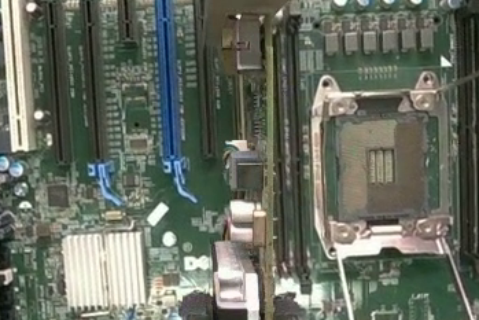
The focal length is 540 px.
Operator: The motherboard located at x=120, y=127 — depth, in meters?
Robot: ~0.302 meters
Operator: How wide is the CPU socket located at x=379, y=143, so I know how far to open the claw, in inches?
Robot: ~3.0 inches
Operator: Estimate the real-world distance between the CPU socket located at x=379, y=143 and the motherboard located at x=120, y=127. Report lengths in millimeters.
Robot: ~144 millimeters
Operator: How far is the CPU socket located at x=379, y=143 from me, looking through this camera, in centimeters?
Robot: ~30.0 centimeters
